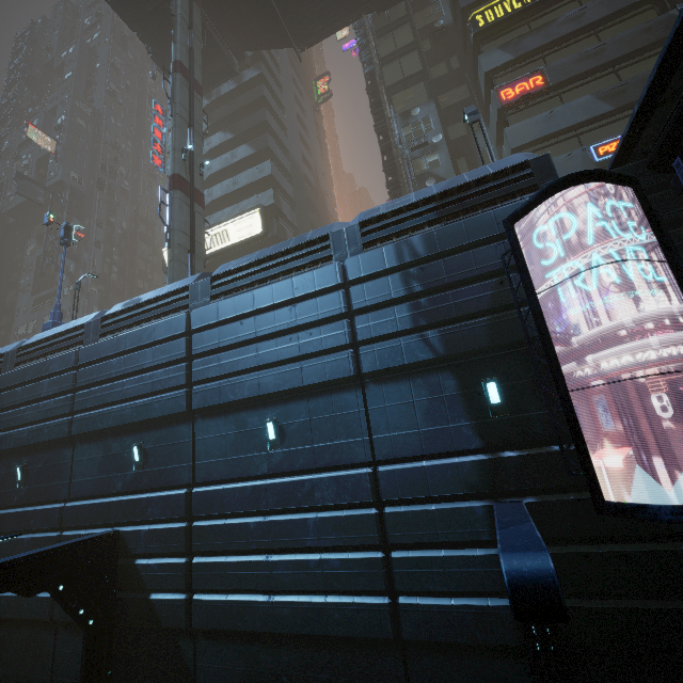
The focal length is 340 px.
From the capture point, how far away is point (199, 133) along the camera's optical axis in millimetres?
21844

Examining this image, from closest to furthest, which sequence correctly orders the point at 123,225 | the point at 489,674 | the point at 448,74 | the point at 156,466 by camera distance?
1. the point at 489,674
2. the point at 156,466
3. the point at 448,74
4. the point at 123,225

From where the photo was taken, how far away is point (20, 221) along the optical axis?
4725cm

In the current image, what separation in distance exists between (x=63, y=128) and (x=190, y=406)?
5430 cm

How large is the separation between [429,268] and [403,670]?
9.46 meters

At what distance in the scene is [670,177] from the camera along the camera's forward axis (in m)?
7.59

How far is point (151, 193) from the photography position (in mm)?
52812

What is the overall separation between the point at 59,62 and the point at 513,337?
79.5m

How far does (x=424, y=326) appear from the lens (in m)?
8.96

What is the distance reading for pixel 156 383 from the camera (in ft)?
39.7

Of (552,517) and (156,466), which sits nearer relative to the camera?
(552,517)

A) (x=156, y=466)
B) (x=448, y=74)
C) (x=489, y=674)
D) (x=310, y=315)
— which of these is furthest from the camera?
(x=448, y=74)

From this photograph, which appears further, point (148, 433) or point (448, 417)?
point (148, 433)

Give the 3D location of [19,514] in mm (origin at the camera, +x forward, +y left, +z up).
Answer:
(13242, 12477, -6725)

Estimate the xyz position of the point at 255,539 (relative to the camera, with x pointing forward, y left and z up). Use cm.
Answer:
(934, 235, -541)

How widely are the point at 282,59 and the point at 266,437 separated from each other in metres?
45.7

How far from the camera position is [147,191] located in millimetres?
52219

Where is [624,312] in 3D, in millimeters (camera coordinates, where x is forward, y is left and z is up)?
(7344, -6093, 631)

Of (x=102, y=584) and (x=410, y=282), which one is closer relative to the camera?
(x=410, y=282)

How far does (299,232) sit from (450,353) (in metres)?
26.1

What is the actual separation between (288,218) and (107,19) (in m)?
57.0

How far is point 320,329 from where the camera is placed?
10078 millimetres

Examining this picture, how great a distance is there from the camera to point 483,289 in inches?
337
